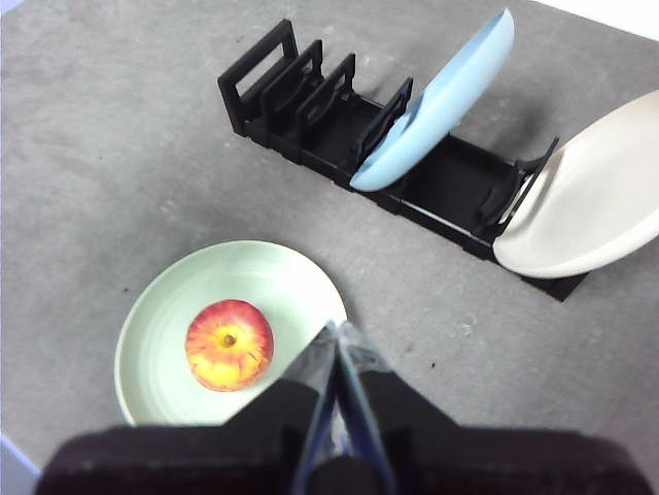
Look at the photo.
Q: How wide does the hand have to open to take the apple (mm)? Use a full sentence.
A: To grasp the apple, the gripper must open about 65mm.
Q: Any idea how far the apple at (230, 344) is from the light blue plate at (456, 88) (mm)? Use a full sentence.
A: Taking depth into account, the apple at (230, 344) and the light blue plate at (456, 88) are 252mm apart.
